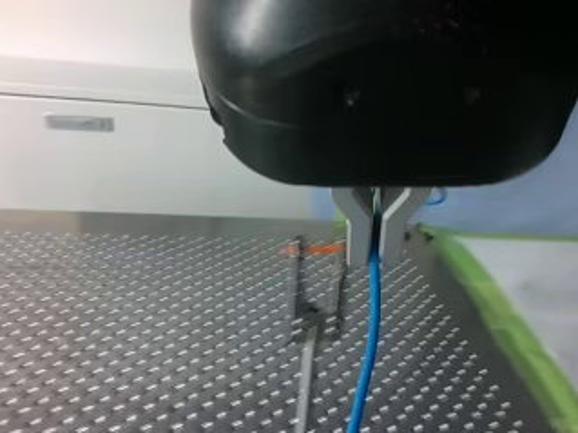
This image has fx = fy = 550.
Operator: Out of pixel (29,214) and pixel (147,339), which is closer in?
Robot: pixel (147,339)
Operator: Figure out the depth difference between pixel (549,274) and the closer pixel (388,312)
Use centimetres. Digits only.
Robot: 11.4
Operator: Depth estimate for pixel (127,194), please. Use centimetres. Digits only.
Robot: 114.4
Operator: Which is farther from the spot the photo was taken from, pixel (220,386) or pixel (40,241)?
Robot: pixel (40,241)
